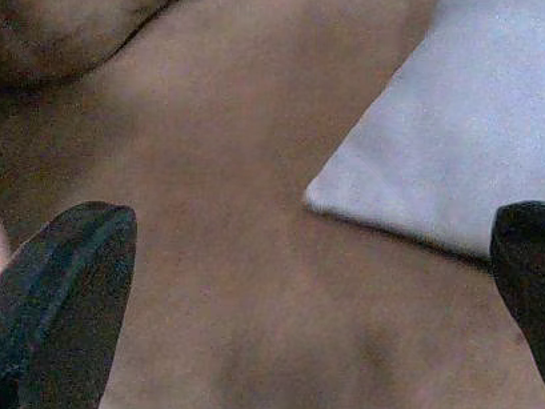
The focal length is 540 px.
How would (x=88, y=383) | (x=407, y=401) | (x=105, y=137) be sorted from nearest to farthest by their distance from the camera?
(x=88, y=383)
(x=407, y=401)
(x=105, y=137)

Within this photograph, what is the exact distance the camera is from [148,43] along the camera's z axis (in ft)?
1.751

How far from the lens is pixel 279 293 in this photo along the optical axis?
1.241 ft

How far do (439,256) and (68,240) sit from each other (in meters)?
0.347

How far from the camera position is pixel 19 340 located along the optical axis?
2.43 inches

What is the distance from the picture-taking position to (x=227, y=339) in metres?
0.370

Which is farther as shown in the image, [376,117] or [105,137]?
[105,137]

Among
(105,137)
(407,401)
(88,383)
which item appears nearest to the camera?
(88,383)

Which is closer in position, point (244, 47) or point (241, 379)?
point (241, 379)

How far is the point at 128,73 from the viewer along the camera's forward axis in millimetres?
505

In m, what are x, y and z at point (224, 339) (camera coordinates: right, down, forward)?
(-0.033, 0.090, 0.370)

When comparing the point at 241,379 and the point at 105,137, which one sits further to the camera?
the point at 105,137

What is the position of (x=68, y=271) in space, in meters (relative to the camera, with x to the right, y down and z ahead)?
(-0.027, 0.009, 0.072)

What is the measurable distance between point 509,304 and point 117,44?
1.611 feet

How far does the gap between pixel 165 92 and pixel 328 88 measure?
0.147m

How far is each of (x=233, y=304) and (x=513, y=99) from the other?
221 mm

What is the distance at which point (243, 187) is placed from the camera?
0.420 metres

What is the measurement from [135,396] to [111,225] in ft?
1.046

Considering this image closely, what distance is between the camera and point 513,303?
0.325 ft

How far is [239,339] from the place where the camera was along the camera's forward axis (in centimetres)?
36.9

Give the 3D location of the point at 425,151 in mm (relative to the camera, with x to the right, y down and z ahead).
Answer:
(94, -33, 332)

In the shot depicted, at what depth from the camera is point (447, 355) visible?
0.370m
